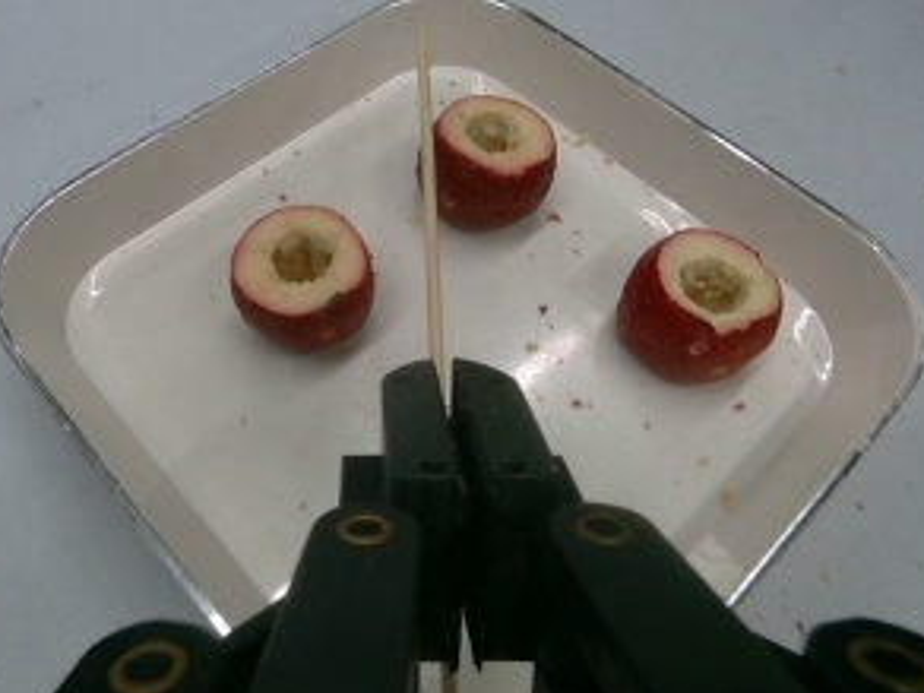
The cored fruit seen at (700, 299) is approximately 31 millimetres in width.
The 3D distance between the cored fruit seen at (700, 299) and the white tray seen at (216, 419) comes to 100 millimetres.
